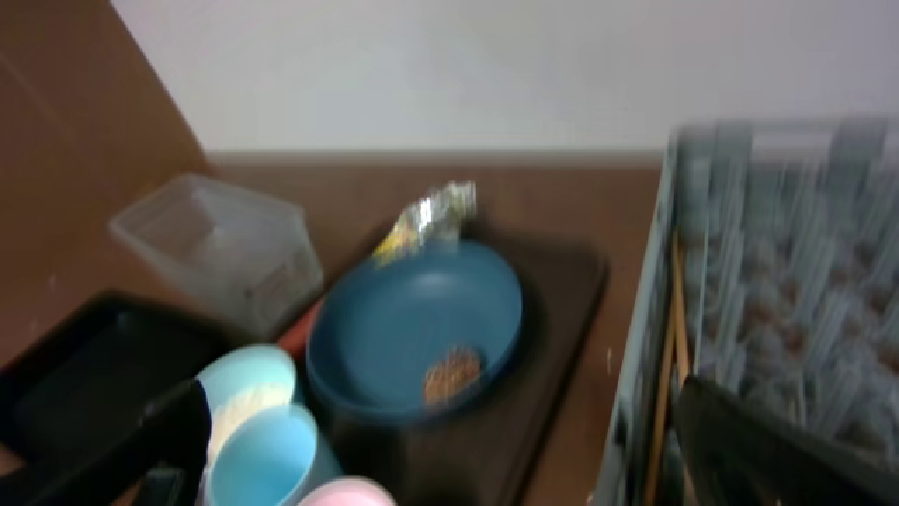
Q: Does the small cup near (276, 461) lie within pixel columns 0 to width / 2?
A: yes
Q: In photo terms, if a rope tied to the small cup near (276, 461) is pulled rightwards, does the small cup near (276, 461) move toward the centre or away from the centre?
A: toward the centre
